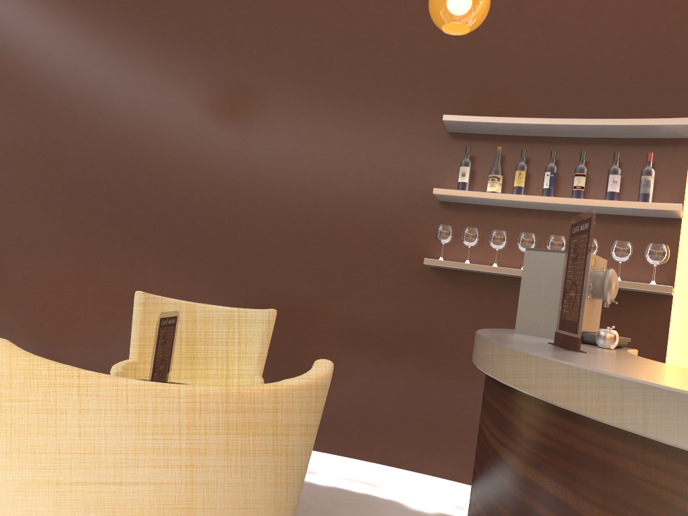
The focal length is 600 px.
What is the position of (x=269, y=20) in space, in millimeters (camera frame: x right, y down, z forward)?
(-509, -1613, 4048)

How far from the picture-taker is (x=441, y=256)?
362 cm

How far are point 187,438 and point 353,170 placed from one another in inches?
119

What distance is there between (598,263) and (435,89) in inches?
75.5

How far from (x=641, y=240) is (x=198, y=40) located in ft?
10.1

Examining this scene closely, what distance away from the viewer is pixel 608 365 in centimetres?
134

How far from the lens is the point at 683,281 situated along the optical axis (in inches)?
153

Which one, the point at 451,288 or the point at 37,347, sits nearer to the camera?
the point at 451,288

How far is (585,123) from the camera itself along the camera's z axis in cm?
327

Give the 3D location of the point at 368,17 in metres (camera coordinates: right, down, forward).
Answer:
(0.16, -1.60, 3.96)

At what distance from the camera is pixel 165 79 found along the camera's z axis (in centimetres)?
405

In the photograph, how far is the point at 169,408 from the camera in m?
1.04

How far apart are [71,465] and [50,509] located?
0.09 m

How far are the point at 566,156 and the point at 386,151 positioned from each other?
110cm

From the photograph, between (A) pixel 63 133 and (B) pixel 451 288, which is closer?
(B) pixel 451 288

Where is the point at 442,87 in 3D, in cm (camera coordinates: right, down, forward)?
(63, -109, 382)

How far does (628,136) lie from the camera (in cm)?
337

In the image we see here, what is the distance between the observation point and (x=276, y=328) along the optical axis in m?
3.93

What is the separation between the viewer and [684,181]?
325 cm

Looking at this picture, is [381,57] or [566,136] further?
[381,57]

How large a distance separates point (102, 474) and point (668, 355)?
3836 millimetres
